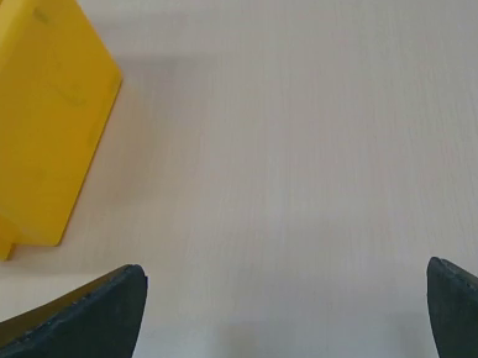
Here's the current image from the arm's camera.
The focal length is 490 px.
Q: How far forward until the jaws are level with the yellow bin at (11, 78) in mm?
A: 72
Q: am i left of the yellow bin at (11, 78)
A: No.
